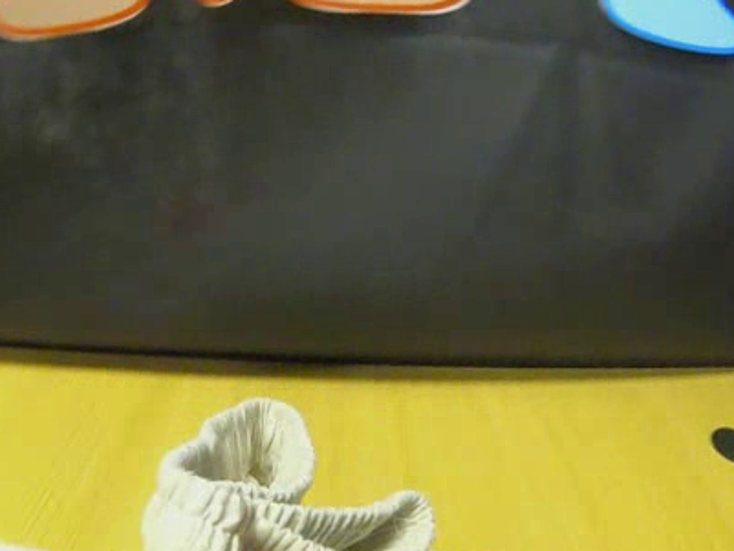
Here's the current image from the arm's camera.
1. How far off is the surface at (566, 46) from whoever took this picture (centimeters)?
About 38 centimeters
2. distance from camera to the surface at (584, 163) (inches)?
About 17 inches
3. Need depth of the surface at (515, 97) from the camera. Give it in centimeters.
About 40 centimeters
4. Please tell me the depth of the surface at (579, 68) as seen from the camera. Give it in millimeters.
About 390 millimeters
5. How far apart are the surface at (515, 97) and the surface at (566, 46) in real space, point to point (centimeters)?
About 6 centimeters
